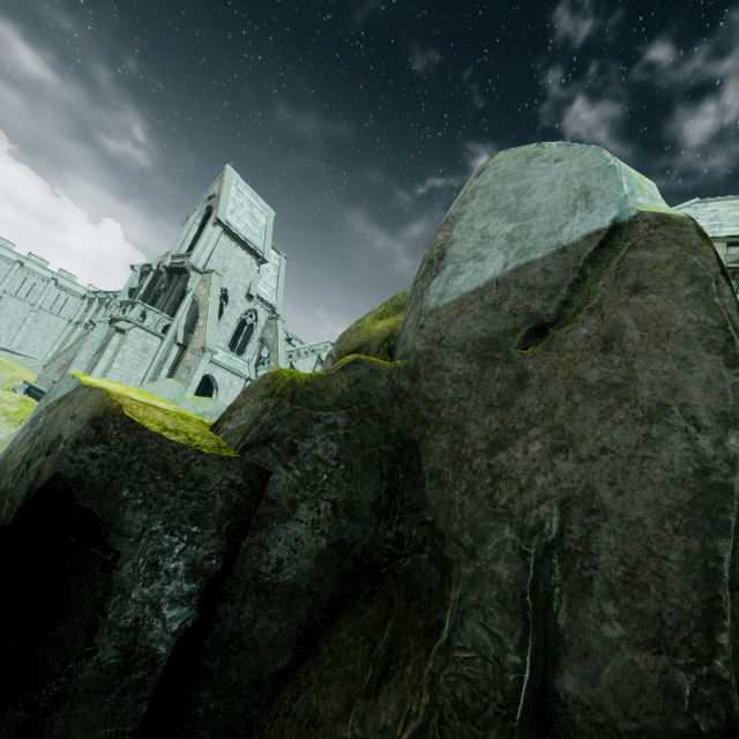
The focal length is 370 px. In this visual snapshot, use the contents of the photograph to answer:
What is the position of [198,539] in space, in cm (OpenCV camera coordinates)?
(-108, 107, 233)

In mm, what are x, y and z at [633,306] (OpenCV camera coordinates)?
(1674, -399, 2344)

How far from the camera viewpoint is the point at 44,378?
28.9 m

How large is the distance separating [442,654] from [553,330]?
2.08 meters

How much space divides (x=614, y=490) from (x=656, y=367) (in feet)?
2.47

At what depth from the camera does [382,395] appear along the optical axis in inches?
113

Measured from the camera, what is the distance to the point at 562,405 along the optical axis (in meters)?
2.21

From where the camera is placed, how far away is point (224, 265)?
95.9 ft

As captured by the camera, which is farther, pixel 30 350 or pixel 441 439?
pixel 30 350

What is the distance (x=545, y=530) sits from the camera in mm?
1954

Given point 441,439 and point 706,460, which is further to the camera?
point 441,439

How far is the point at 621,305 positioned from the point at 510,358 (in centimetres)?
75

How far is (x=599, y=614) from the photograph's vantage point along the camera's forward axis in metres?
1.80

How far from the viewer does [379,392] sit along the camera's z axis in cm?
288

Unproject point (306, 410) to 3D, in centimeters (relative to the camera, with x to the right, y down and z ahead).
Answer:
(-46, 30, 272)

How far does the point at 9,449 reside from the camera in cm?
262

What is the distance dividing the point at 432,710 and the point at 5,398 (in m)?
32.7

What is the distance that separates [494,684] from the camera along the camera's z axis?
176cm

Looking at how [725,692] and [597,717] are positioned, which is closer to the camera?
[725,692]

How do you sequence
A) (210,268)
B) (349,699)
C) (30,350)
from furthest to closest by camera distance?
(30,350) → (210,268) → (349,699)

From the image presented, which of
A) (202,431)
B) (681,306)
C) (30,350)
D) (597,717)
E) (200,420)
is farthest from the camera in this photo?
(30,350)

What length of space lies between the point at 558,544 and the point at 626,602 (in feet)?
1.16

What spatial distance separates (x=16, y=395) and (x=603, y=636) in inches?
1357
